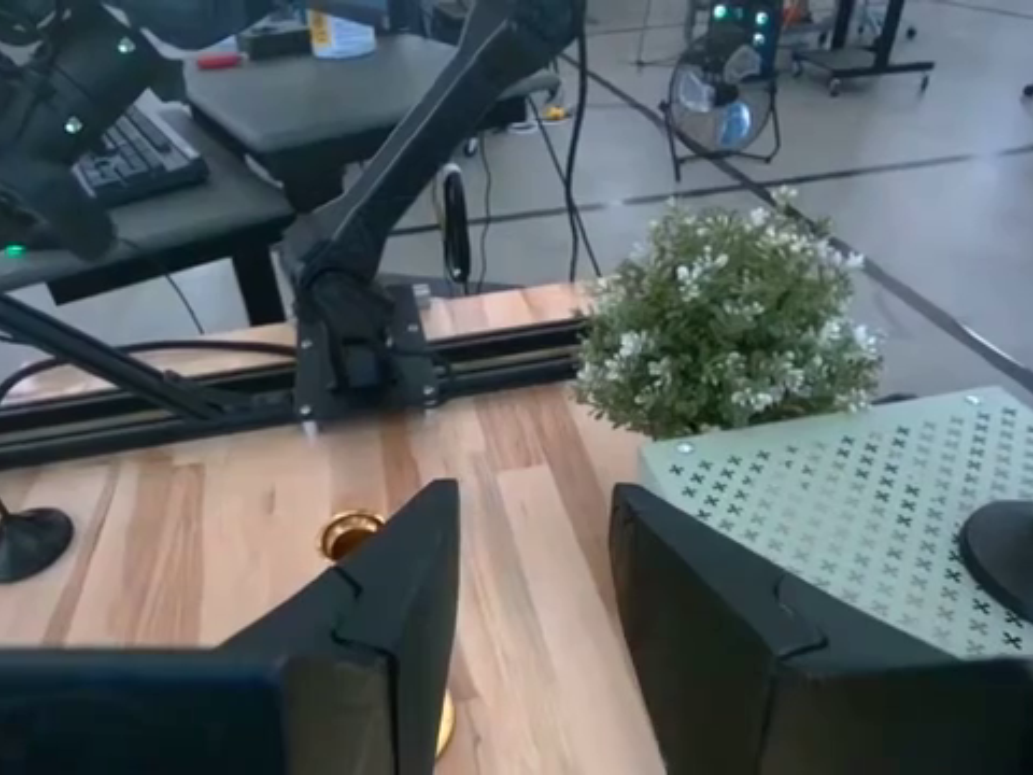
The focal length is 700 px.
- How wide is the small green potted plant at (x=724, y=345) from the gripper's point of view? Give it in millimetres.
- My estimate is 152 millimetres.
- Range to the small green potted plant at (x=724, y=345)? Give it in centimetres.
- It's roughly 39.6 centimetres from the lens.
